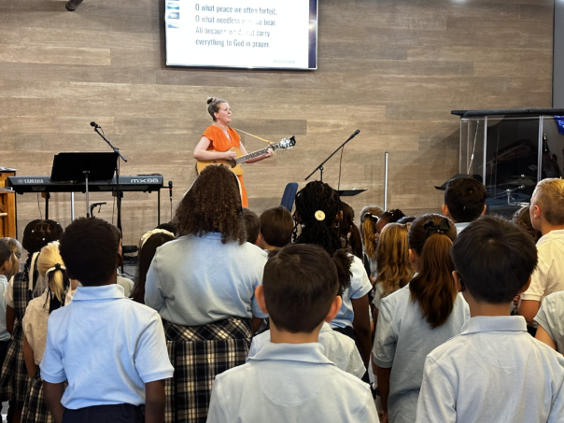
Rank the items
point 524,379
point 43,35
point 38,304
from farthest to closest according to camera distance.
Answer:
1. point 43,35
2. point 38,304
3. point 524,379

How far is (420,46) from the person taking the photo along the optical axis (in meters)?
8.80

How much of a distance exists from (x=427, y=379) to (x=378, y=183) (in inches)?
298

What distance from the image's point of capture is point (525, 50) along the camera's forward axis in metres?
9.18

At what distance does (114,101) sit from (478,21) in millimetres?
5048

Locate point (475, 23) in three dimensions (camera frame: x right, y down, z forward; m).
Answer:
(2.69, -2.60, 8.98)

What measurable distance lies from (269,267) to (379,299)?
58.7 inches

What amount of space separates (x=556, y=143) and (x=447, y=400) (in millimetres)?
6960

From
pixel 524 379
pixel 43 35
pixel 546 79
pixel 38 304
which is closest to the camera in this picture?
pixel 524 379

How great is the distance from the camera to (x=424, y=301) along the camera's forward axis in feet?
6.45

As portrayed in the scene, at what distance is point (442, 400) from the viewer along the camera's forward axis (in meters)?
1.34

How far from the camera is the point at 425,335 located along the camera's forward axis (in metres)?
2.01

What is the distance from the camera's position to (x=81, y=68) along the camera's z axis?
779 cm

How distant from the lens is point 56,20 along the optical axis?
768 centimetres

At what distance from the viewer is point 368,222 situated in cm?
401

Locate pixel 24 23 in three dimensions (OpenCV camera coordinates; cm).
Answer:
(-298, -217, 759)

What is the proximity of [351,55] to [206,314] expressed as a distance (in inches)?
274

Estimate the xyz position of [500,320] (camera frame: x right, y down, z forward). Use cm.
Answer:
(47, 23, 137)

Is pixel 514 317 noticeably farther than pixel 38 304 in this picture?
No

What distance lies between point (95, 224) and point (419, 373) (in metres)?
1.07

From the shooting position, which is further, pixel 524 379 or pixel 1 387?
pixel 1 387

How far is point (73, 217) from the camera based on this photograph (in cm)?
785
